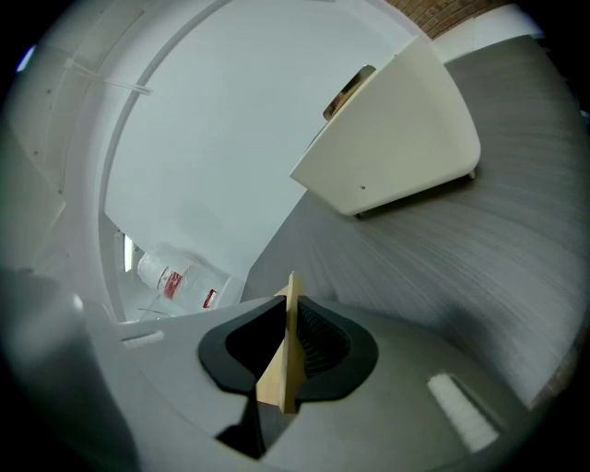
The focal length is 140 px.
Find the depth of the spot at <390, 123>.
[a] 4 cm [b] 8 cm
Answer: b
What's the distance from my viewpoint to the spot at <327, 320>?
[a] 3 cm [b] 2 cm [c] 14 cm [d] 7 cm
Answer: d
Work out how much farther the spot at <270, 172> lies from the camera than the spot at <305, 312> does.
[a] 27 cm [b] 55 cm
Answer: b
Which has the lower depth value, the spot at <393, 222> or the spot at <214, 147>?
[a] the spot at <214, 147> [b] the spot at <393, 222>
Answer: b
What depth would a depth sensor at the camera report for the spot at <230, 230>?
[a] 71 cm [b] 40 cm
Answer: a
